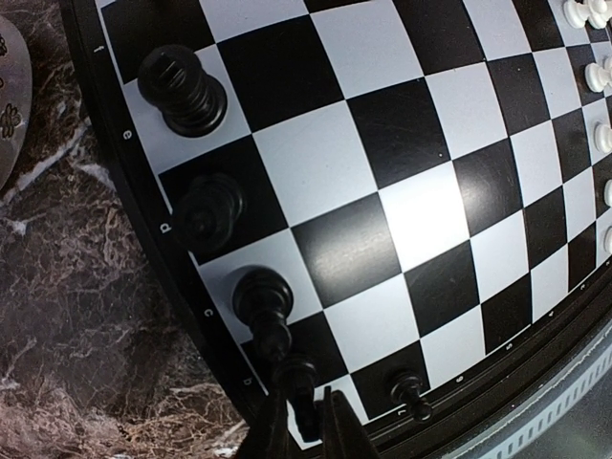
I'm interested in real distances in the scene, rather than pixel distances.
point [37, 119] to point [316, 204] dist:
0.114 m
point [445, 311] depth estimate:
0.120 m
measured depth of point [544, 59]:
0.106 m
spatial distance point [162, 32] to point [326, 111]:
0.059 m
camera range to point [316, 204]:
0.103 m
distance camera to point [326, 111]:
0.098 m
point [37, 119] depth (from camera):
0.096 m
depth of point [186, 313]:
0.104 m
